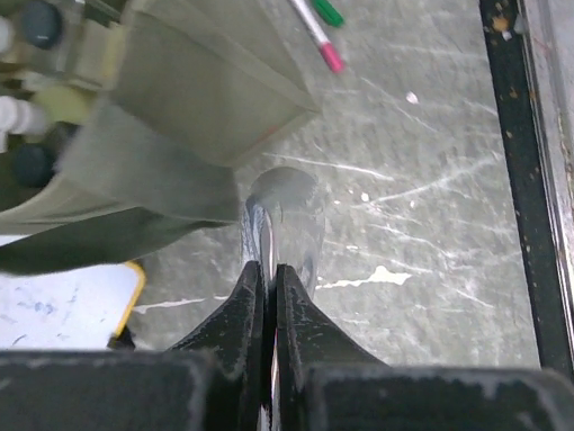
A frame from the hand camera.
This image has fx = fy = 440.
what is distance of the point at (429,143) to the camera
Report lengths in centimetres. Its depth is about 43.0 centimetres.
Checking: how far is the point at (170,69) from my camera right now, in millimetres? Estimated at 221 millimetres.
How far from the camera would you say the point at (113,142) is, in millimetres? That's 192 millimetres.
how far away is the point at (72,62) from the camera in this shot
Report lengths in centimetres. Depth: 35.6 centimetres.
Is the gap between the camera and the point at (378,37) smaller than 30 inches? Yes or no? Yes.
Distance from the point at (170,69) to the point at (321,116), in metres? Somewhere around 0.256 metres.
